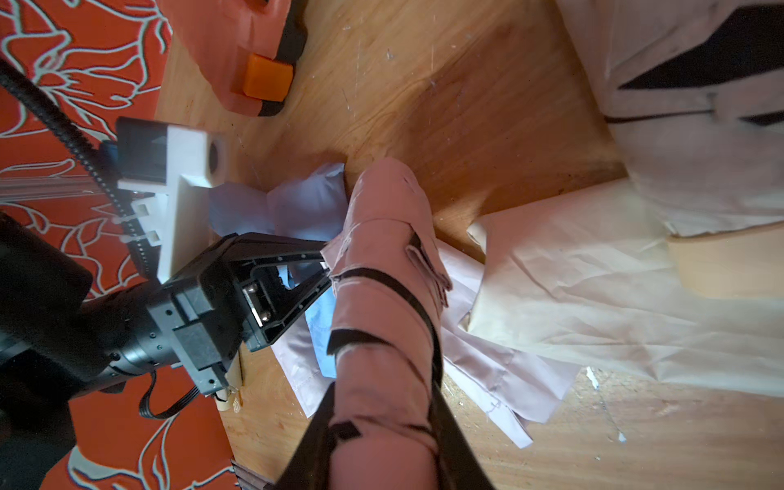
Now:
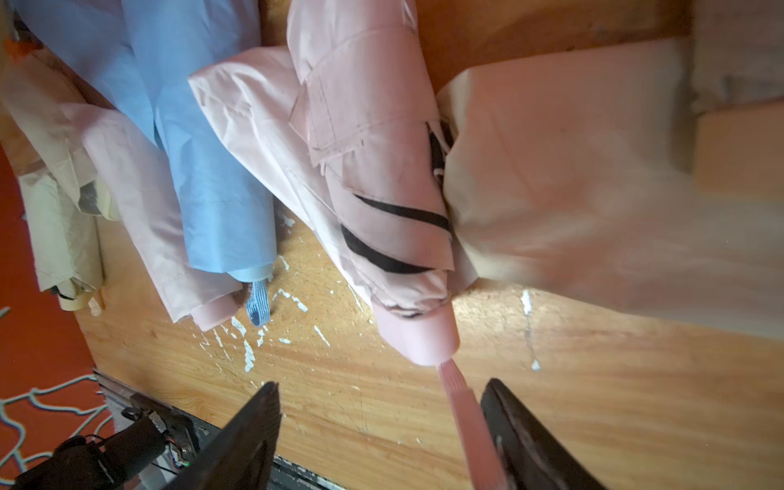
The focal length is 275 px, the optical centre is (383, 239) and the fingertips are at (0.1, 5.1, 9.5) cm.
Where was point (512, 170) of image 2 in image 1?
[532, 283]
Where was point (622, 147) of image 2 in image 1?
[616, 254]
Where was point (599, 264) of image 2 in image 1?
[627, 342]
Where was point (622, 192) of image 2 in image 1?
[626, 285]
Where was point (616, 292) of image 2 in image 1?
[649, 364]
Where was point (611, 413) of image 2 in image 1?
[717, 485]
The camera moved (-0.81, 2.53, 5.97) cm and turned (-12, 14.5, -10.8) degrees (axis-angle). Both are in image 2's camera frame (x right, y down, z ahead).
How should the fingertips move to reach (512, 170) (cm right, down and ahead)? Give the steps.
Match in image 1: (532, 283)
Lens distortion: small, but non-square pixels can throw off triangulation
Depth ≈ 9.4 cm
Right of the camera ≈ 4.4 cm
Down from the camera ≈ -2.2 cm
Offset = (right, down, depth) - fingertips = (4.4, -2.2, 9.4) - (0.1, 5.1, 9.5) = (4.3, -7.3, -0.1) cm
Is that point where the fingertips would close? no
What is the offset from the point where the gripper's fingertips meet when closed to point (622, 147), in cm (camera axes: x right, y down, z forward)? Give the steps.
Match in image 1: (616, 254)
Lens distortion: small
Corrected for the turn = (616, 254) rotated by (12, -14.5, 10.8) degrees = (515, 229)
Disparity in x = 515 - 622 = -107 px
Pixels from centre = 515 - 383 = 132 px
Depth = (focal length * move right - pixels from centre * move ahead) / disparity = (275 * (-0.81) - 132 * 5.97) / (-107) = (-222.75 - 788.04) / (-107) = -1010.79 / (-107) = 9.4 cm
Right of the camera ≈ 8.3 cm
Down from the camera ≈ -2.9 cm
Offset = (right, down, depth) - fingertips = (8.3, -2.9, 9.4) - (0.1, 5.1, 9.5) = (8.2, -8.0, -0.1) cm
Is that point where the fingertips would close? no
